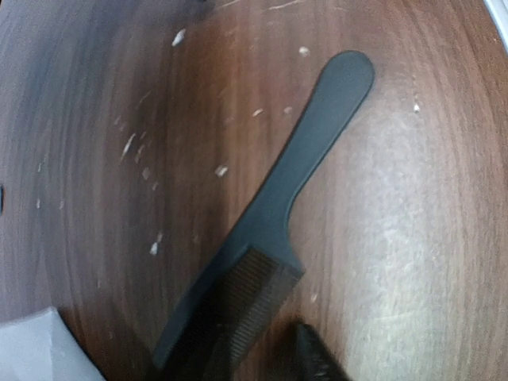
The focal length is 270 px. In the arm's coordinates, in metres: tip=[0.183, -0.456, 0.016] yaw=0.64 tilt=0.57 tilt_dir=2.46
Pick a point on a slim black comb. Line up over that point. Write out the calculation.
Slim black comb: pixel (235, 298)
Spot straight below the gripper: (265, 333)
Error right in the image ≈ -0.012 m
Error up in the image ≈ 0.014 m
Image right, in the arm's axes = (cos(yaw), sin(yaw)) = (cos(0.64), sin(0.64)) = (0.802, 0.597)
Image up, in the arm's axes = (-sin(yaw), cos(yaw)) = (-0.597, 0.802)
Move = error right × image right + error up × image up = -0.012 × (0.802, 0.597) + 0.014 × (-0.597, 0.802) = (-0.018, 0.004) m
Target = tip + move = (0.183, -0.456) + (-0.018, 0.004) = (0.165, -0.452) m
Distance to move = √((-0.018)² + 0.004²) = 0.018 m
Lined up before moving (within 0.02 m)? 0.018 < 0.02, so yes
